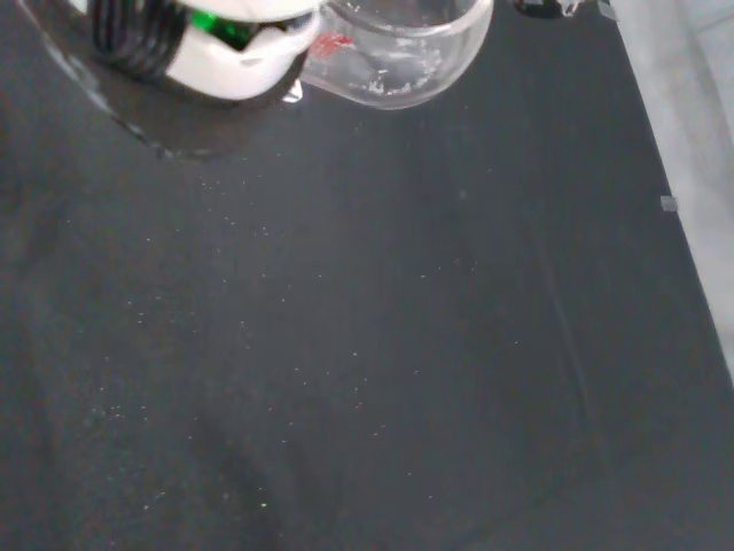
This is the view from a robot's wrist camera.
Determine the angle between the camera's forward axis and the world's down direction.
approximately 47 deg
